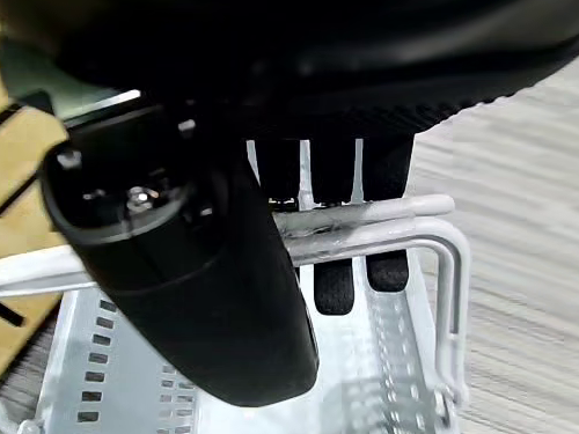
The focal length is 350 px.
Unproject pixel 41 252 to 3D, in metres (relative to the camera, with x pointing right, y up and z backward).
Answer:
(-0.077, -0.011, -0.112)

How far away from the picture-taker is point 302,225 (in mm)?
101

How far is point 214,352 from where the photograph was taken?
7.2 centimetres

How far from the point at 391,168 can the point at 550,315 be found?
0.77 metres

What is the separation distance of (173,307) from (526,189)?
1.03m

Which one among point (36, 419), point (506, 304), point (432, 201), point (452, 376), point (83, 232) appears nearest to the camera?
point (83, 232)

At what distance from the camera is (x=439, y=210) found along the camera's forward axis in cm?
9.8

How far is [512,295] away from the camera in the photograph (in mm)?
688

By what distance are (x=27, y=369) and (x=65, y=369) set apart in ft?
1.46

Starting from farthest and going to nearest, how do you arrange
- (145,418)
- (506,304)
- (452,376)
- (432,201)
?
(506,304) → (145,418) → (452,376) → (432,201)

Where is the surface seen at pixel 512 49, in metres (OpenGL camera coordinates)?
(0.037, 0.027, -0.058)

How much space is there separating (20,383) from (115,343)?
43.9 centimetres

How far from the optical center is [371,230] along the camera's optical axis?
9.9 cm

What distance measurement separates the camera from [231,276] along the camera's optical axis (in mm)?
64

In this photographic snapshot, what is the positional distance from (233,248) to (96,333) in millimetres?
257

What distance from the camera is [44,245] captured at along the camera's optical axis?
52.9cm

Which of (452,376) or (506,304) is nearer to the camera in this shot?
(452,376)

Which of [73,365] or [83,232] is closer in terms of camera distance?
[83,232]

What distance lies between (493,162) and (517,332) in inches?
19.19

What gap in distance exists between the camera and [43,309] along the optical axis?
1.822 feet

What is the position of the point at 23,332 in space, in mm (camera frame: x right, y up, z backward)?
(-398, -174, -527)

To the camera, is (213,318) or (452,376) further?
(452,376)

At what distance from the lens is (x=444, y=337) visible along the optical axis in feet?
0.41
